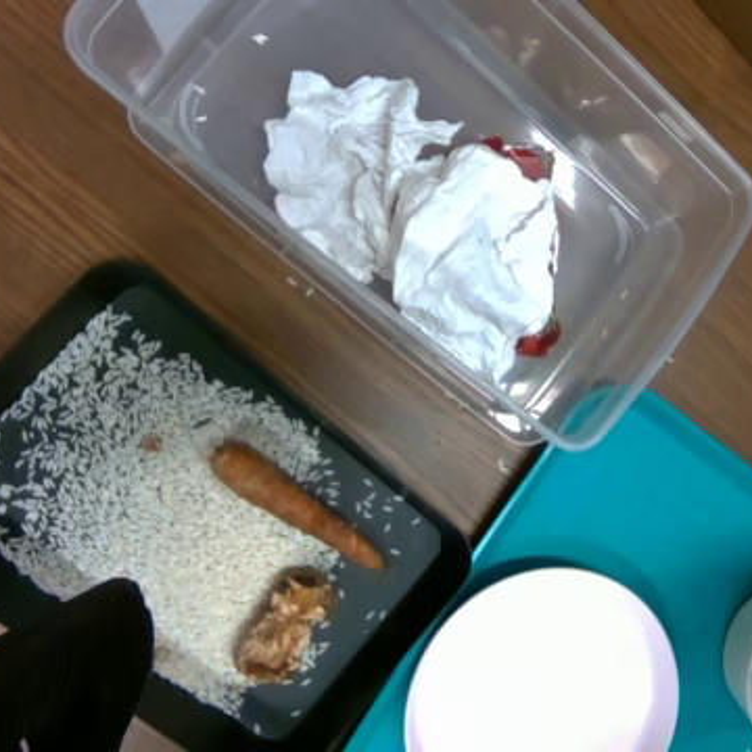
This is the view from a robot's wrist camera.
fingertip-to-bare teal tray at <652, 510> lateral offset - Right by 0.122 metres.
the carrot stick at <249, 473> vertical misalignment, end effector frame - Down by 0.145 metres.
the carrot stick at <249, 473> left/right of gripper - Left.
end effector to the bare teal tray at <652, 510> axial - 0.315 metres.
